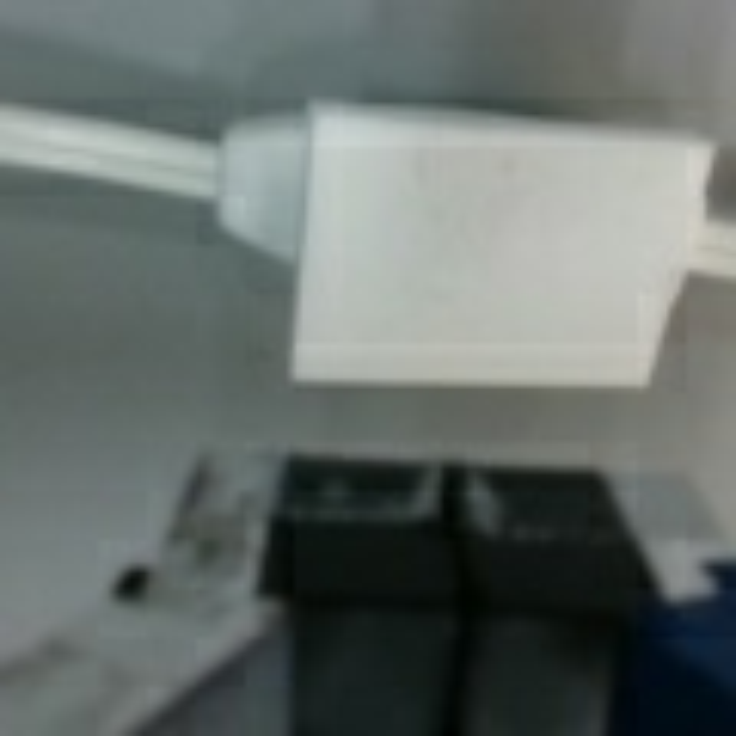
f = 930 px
Between the surface at (634, 456) and the surface at (683, 107), the one lying at greater depth is the surface at (634, 456).
Seen from the camera, the surface at (634, 131) lies at a depth of 10.0 cm.
From the viewpoint of this photo, the surface at (665, 242) is 10.3 cm away.
The z-distance from the camera to the white inline switch near (475, 254) is 10.2 cm.
